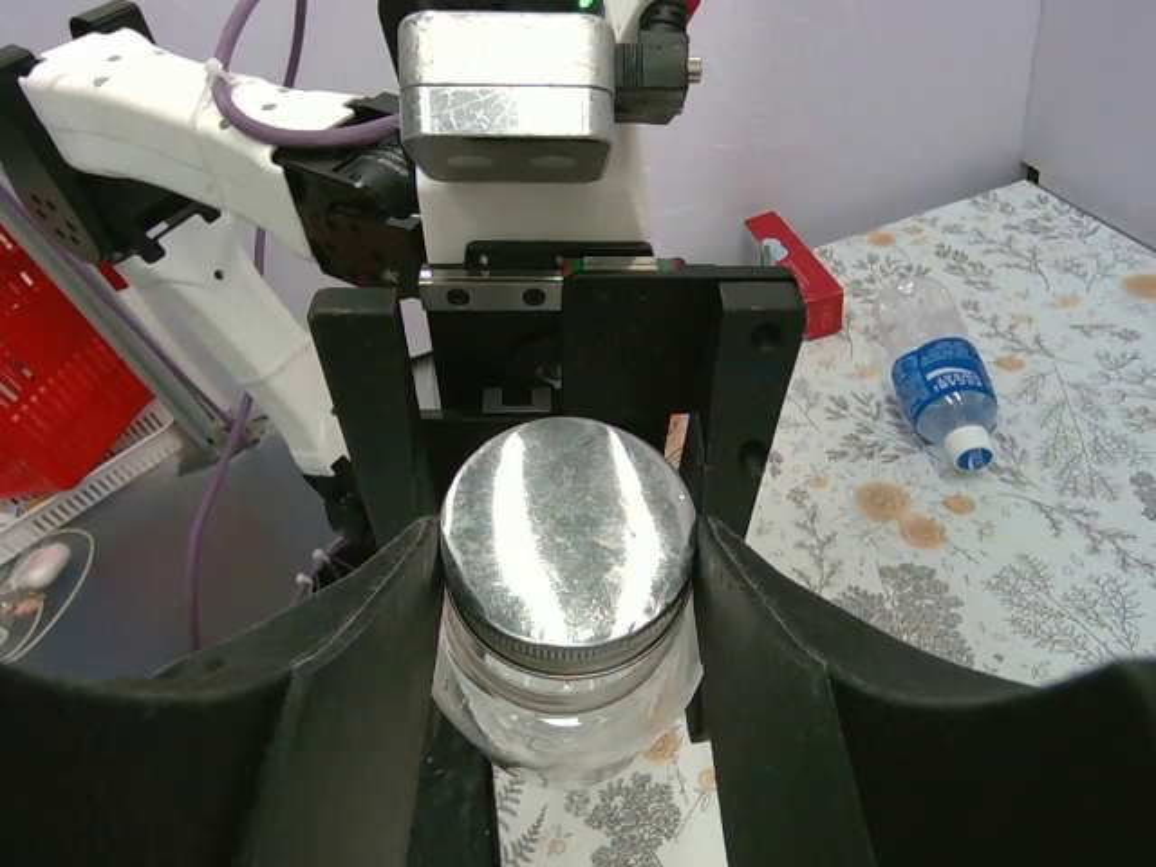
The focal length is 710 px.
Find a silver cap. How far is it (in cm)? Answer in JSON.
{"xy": [568, 519], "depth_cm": 14.0}
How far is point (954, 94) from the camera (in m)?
0.791
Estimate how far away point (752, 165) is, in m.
0.797
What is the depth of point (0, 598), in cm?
75.8
